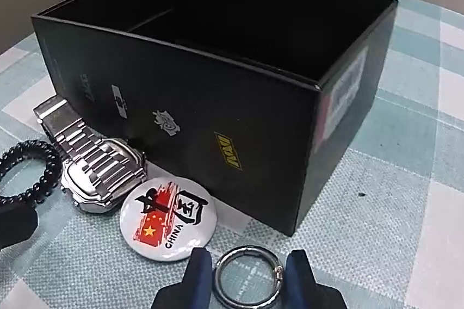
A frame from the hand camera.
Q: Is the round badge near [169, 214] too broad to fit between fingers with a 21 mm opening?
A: yes
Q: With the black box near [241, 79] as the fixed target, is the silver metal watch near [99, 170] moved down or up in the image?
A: up
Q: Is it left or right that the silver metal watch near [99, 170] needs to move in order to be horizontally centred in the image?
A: right
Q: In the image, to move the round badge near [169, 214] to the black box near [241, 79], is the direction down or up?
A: up
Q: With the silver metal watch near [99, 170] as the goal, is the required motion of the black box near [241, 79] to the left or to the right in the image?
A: left
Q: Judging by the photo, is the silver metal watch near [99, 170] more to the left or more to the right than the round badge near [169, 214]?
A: left
